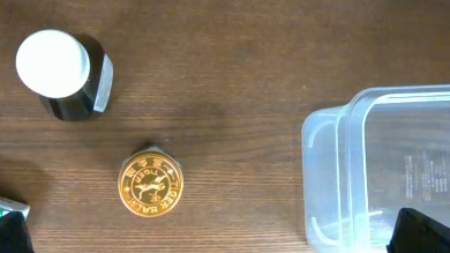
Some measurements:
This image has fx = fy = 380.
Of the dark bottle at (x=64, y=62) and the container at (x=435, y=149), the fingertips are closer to the dark bottle.
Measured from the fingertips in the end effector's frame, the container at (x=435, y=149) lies 191 mm right, 108 mm down and 198 mm forward.
